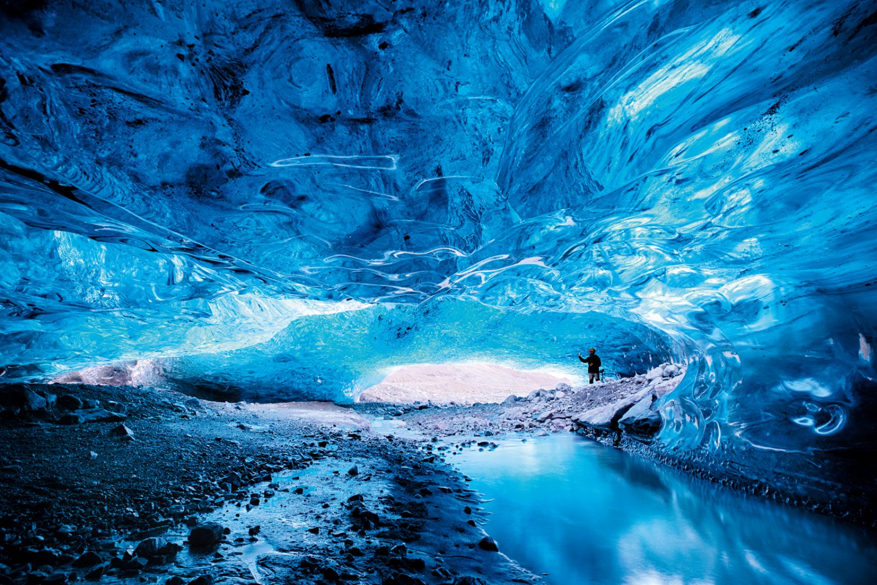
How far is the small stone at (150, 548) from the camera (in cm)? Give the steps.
Edge pixels: (134, 552), (165, 541)
Physical span: about 17.1 cm
Span in the image = sqrt((165 - 134)^2 + (552 - 541)^2) = 33 px
Focal length: about 360 px
Depth = focal length * physical span / span in the image = 360 * 17.1 / 33 = 186.5 cm
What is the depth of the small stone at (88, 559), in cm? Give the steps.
Edge pixels: (71, 563), (102, 559)
Physical span: about 15.1 cm
Span in the image = sqrt((102 - 71)^2 + (563 - 559)^2) = 31 px
Depth = focal length * physical span / span in the image = 360 * 15.1 / 31 = 175.4 cm
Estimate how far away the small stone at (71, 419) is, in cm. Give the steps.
Edge pixels: (56, 421), (84, 419)
Physical span: about 34.2 cm
Span in the image = sqrt((84 - 56)^2 + (421 - 419)^2) = 28 px
Depth = focal length * physical span / span in the image = 360 * 34.2 / 28 = 439.7 cm
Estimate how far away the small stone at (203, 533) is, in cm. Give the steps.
Edge pixels: (188, 539), (223, 530)
Physical span: about 20.9 cm
Span in the image = sqrt((223 - 188)^2 + (539 - 530)^2) = 36 px
Depth = focal length * physical span / span in the image = 360 * 20.9 / 36 = 209.0 cm
